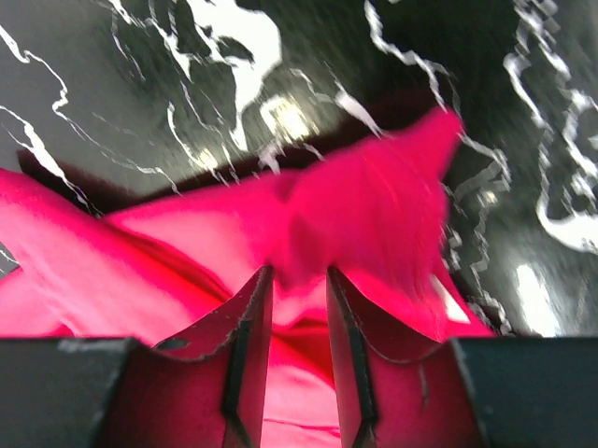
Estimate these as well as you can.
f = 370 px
Between the surface at (476,108) and the surface at (165,291), the one lying at greater depth is the surface at (165,291).
Checking the surface at (325,40) against the surface at (36,81), the farther from the camera turns out to be the surface at (36,81).
The segment joining the surface at (476,334) and the surface at (308,208) has a length of 9.3 centimetres.
